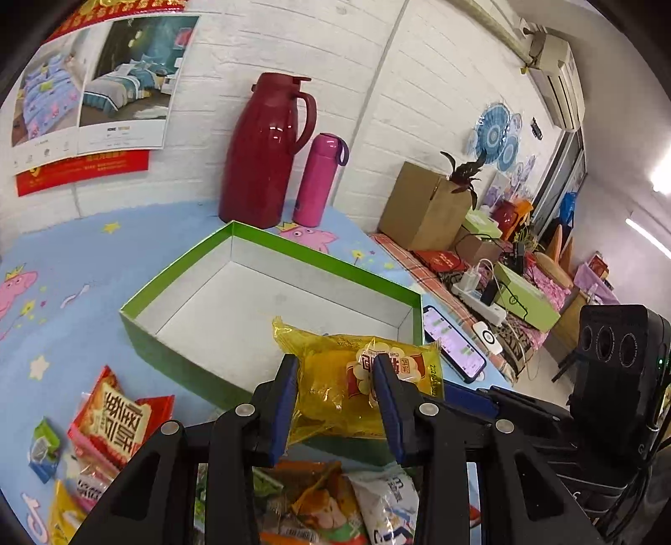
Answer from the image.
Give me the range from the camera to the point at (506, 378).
The z-distance from the camera to the point at (506, 378) is 47.2 cm.
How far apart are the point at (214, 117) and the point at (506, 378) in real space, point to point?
The point at (214, 117) and the point at (506, 378) sit about 83.7 cm from each other.
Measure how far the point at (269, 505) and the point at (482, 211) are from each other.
The point at (482, 211) lies at a distance from the point at (269, 505) of about 144.0 cm.
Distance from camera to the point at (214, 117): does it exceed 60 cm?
No.
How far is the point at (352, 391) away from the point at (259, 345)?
The direct distance between the point at (352, 391) and the point at (259, 345) works out to 19.3 cm.
